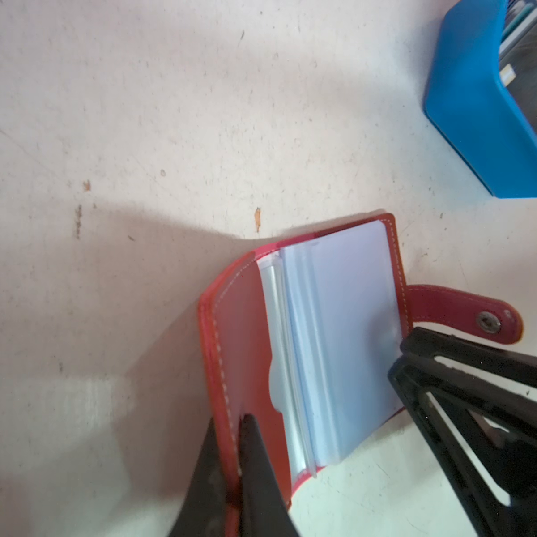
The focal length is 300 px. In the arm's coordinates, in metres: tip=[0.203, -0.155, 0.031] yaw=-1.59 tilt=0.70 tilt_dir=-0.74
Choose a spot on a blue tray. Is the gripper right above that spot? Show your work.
Blue tray: pixel (471, 107)
Where the gripper would land: (198, 409)
Offset right in the image ~ 0.152 m
Offset up in the image ~ 0.136 m
Image right, in the arm's axes = (cos(yaw), sin(yaw)) = (cos(-1.59), sin(-1.59)) = (-0.019, -1.000)
Image up, in the arm's axes = (-sin(yaw), cos(yaw)) = (1.000, -0.019)
Move = offset right * image right + offset up * image up = 0.152 * (-0.019, -1.000) + 0.136 * (1.000, -0.019) = (0.133, -0.155) m
New position = tip + move = (0.203, -0.155) + (0.133, -0.155) = (0.336, -0.310) m
Distance to move = sqrt(0.133**2 + (-0.155)**2) = 0.204 m
Lined up (within 0.02 m)? 0.204 >= 0.02, so no
